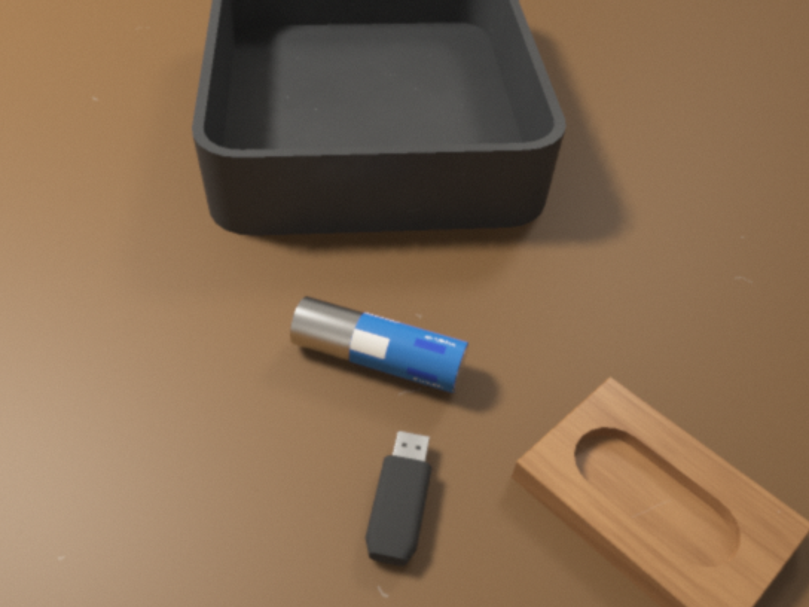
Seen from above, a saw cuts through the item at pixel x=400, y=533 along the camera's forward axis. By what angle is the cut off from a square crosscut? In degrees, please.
79
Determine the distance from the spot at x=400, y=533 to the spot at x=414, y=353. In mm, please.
71
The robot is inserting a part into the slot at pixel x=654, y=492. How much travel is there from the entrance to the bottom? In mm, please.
6
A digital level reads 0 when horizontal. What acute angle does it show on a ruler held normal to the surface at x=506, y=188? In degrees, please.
0
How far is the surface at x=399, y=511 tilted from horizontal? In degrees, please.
0
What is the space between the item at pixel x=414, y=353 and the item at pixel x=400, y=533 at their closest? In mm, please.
22
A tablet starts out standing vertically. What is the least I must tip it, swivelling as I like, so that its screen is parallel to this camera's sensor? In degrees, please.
48
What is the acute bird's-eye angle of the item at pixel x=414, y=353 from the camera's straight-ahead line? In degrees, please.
74
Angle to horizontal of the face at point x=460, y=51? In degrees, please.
0
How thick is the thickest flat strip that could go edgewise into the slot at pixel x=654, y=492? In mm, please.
28
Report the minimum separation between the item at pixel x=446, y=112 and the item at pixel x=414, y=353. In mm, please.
54
